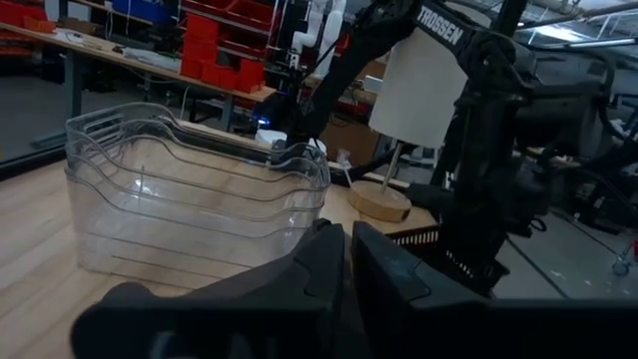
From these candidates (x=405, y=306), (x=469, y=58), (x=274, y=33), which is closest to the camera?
(x=405, y=306)

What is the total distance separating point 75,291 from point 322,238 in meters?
0.34

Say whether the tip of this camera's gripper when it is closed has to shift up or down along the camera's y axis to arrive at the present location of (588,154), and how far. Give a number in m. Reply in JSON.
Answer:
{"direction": "up", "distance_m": 0.048}

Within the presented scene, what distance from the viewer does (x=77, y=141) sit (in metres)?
0.30

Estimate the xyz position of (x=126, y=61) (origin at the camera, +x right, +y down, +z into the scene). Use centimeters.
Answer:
(-124.6, -77.3, 204.0)

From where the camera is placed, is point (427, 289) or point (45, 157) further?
point (45, 157)

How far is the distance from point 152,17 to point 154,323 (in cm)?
416.0

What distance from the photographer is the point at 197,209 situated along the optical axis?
32.8 cm

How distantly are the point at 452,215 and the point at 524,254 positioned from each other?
137.25 inches

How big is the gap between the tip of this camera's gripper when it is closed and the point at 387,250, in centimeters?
2.9

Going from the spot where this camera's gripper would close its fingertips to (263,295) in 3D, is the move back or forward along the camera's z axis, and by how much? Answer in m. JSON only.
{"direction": "back", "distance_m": 0.050}

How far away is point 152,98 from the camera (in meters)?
3.41

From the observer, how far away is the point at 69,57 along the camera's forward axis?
2380mm

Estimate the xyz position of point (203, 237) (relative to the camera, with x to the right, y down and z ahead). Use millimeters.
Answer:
(-125, 59, 343)

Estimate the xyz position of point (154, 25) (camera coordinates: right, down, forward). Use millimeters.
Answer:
(-1777, -1668, 3395)

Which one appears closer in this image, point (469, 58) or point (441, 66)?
point (469, 58)

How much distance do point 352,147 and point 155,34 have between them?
2.50 metres

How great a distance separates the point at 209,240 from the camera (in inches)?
13.57

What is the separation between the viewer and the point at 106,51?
6.949 feet

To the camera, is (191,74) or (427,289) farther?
(191,74)

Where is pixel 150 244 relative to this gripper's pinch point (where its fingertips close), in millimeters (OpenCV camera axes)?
(-193, 48, 234)

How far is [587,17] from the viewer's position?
14.049ft

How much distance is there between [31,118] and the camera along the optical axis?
255.5 centimetres

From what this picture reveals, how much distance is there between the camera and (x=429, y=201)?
0.40 m

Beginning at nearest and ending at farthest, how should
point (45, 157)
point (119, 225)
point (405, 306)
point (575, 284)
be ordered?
point (405, 306), point (119, 225), point (45, 157), point (575, 284)

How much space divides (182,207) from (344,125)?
91.00 inches

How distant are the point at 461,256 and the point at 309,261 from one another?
36.7 cm
